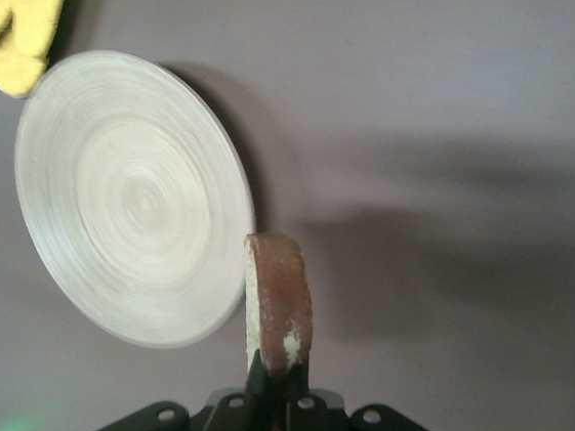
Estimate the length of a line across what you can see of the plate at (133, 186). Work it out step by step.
Actual size ≈ 29.9 cm
Edge pixels: (74, 57), (196, 340)
Size in pixels = √((196 − 74)² + (340 − 57)²) = 308 px
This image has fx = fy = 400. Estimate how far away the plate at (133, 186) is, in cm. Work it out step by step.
Depth = focal length × actual size ÷ size in pixels = 400 × 29.9 ÷ 308 = 38.8 cm
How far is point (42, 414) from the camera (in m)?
0.632
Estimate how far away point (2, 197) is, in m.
0.529
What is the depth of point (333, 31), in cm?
31.8
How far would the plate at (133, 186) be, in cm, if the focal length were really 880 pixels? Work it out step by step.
Depth = focal length × actual size ÷ size in pixels = 880 × 29.9 ÷ 308 = 85.4 cm
